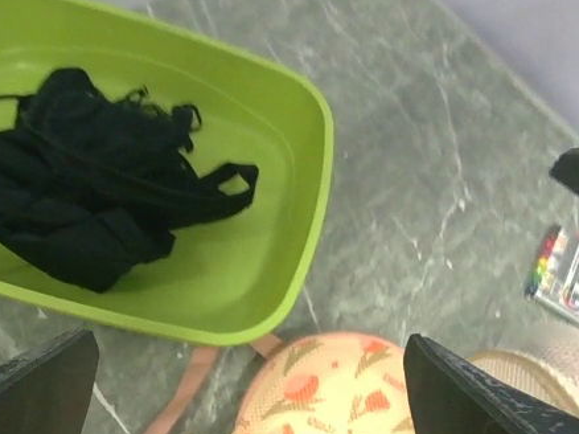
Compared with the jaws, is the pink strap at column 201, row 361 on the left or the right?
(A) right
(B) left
B
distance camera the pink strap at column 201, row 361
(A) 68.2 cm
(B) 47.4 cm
B
